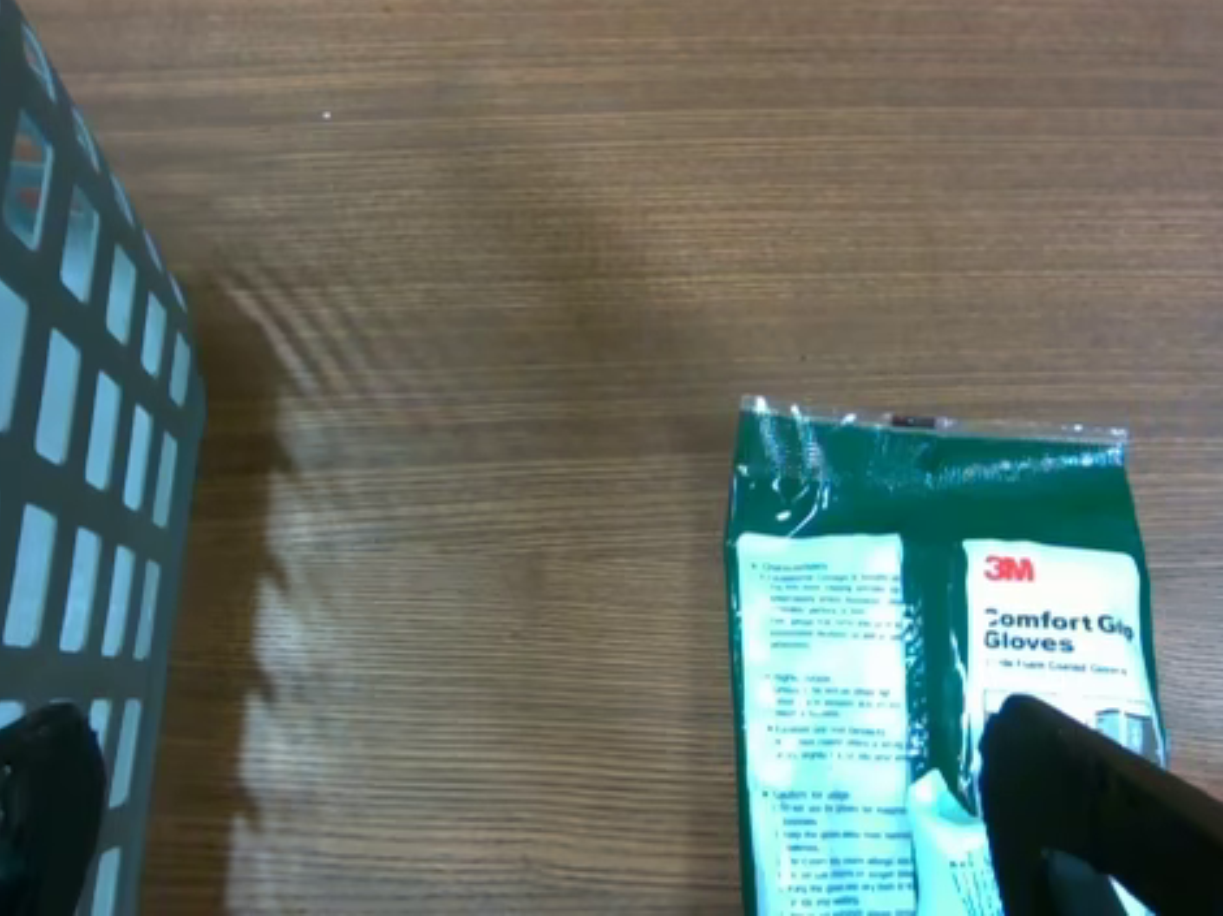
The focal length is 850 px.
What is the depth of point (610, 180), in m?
0.33
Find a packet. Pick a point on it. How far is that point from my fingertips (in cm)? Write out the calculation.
Where the fingertips would meet: at (535, 748), depth: about 9.5 cm
Packet: at (938, 576), depth: about 26.7 cm
Forward = object depth - fingertip depth = 26.7 - 9.5 = 17.2 cm
Right of the fingertips: about 12.6 cm
Down from the fingertips: about 0.7 cm
Total distance = sqrt(forward^2 + right^2 + down^2) = sqrt(17.2^2 + 12.6^2 + 0.7^2) = 21.3 cm
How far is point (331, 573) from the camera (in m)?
0.28
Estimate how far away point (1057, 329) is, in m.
0.31
